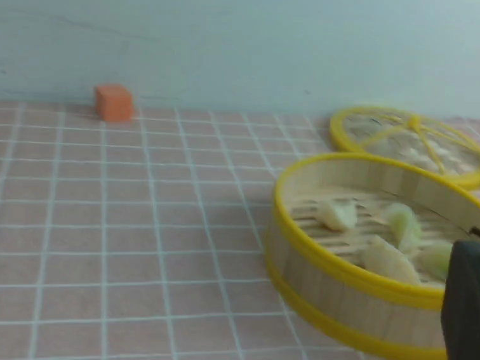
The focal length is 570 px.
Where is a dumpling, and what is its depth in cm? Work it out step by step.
Location: (336, 214)
Opposite edges: (316, 215), (357, 215)
Size in pixels = 357 - 316 = 41 px
True size ≈ 4.0 cm
Depth = focal length × true size / size in pixels = 570 × 4.0 / 41 = 55.6 cm
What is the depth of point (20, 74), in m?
0.728
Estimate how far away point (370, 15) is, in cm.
80.0
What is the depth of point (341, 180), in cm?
61.6
